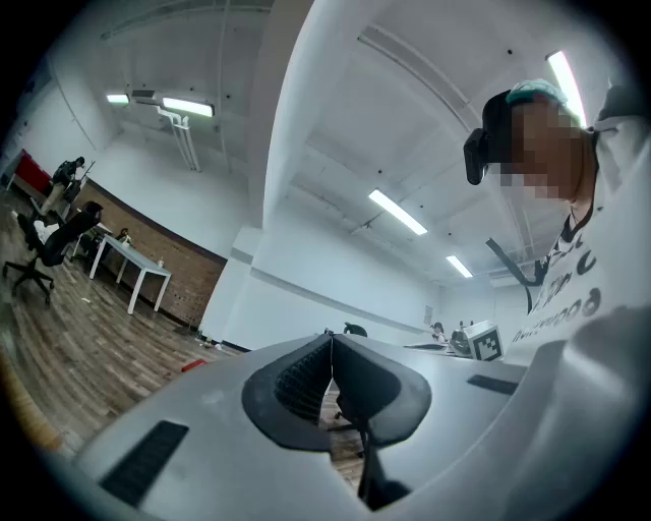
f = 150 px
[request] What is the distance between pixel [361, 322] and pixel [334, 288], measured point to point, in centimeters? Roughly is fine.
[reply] Best guess: 106 cm.
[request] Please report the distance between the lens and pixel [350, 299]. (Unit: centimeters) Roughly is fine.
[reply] Around 322 cm.
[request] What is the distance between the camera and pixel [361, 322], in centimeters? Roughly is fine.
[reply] Close to 332 cm.
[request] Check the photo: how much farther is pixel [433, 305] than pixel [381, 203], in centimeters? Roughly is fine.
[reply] By about 226 cm.
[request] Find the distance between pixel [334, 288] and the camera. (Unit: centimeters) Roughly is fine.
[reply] Roughly 312 cm from the viewpoint.
